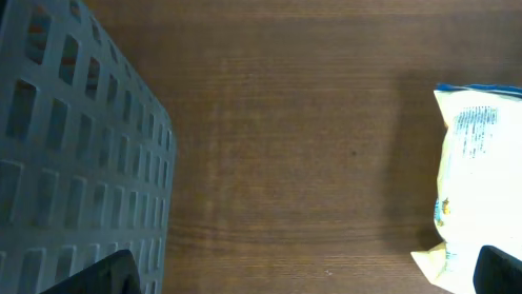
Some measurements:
Q: For the grey perforated basket @ (x=74, y=141), what's the left/right correction for the gripper?
A: right: 127 mm
B: left: 127 mm
A: B
Q: How far is it, along the gripper's heading, from the fingertips to the grey perforated basket @ (x=74, y=141)?
A: 95 mm
B: 58 mm
A: A
